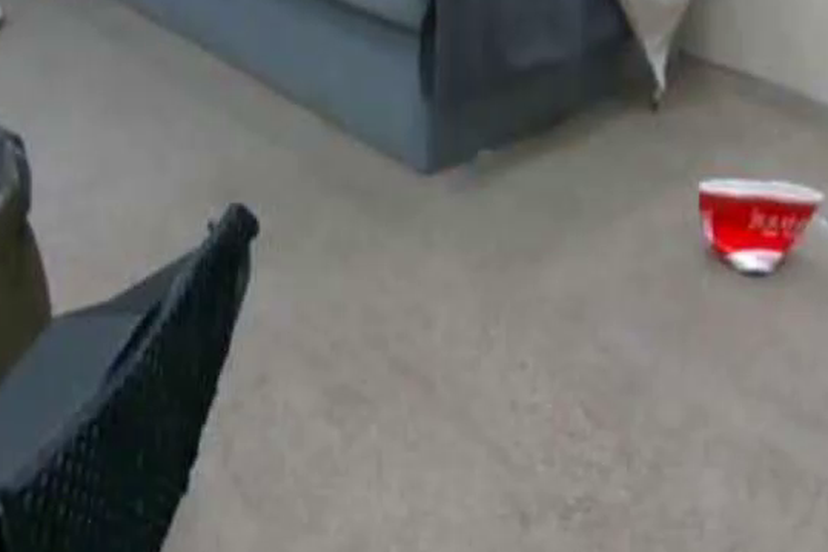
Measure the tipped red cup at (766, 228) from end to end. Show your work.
Actual span ≈ 12.9 cm
Opposite edges: (702, 225), (805, 230)
Apparent span = √((805 − 702)² + (230 − 225)²) = 103 px
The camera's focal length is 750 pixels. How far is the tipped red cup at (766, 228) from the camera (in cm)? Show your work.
Distance = focal length × actual span ÷ apparent span = 750 × 12.9 ÷ 103 = 93.9 cm
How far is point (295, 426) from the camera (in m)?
0.718
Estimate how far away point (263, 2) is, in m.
1.292
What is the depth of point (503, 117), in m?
1.188
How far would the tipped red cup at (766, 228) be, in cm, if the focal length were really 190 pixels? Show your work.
Distance = focal length × actual span ÷ apparent span = 190 × 12.9 ÷ 103 = 23.8 cm
